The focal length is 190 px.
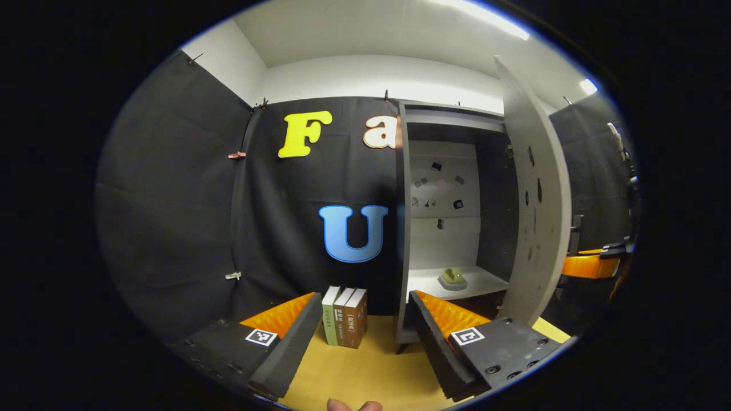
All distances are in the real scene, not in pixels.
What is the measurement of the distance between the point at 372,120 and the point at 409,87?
1.305 feet

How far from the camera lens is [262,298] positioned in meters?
0.786

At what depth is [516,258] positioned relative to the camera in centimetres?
39.1

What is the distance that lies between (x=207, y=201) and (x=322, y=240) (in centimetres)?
60.0

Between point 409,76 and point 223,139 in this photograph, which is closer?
point 223,139

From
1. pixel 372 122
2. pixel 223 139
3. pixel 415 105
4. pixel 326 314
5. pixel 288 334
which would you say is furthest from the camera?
pixel 372 122

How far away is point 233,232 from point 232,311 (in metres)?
0.487

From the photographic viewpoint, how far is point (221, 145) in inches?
25.31

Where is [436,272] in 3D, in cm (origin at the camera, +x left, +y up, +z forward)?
(-29.4, -29.2, 66.0)

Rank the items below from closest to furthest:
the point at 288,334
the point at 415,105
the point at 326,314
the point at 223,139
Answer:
the point at 288,334 < the point at 415,105 < the point at 326,314 < the point at 223,139

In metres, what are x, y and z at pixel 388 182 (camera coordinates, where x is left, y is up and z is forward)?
(-0.118, 0.143, 0.864)

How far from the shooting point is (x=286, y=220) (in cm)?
83.6

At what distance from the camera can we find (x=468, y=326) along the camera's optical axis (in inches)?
2.95

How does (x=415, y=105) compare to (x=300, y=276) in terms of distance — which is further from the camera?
(x=300, y=276)

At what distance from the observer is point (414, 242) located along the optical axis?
2.373ft

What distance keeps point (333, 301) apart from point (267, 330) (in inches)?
21.65

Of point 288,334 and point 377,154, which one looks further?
point 377,154

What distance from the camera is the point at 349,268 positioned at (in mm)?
853

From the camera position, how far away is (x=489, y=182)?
1.989 ft

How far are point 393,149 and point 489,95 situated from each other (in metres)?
0.982

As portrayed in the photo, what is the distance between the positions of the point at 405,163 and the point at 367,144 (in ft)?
1.668

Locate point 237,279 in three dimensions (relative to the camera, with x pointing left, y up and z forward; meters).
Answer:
(0.658, -0.422, 0.716)

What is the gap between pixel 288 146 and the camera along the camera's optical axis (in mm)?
852
